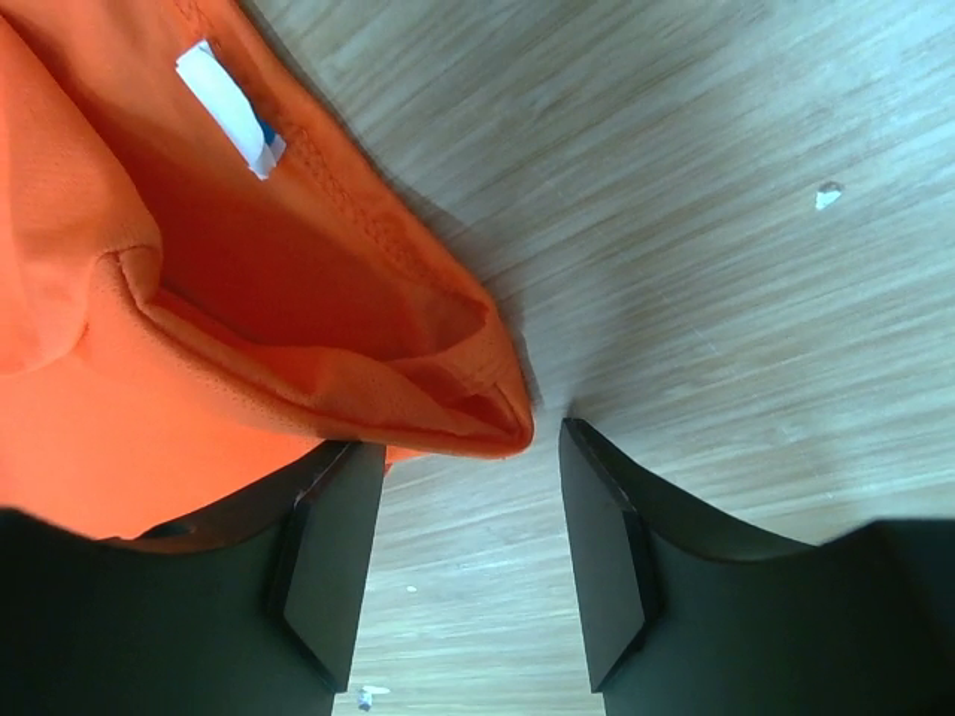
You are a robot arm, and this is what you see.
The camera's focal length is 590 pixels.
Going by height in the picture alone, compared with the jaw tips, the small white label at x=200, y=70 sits higher.
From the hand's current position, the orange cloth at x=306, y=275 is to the left.
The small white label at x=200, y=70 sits 0.098 m from the gripper's fingertips.
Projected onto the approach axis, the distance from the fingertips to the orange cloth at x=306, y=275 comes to 0.022 m.
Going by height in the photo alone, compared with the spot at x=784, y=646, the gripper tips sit higher.
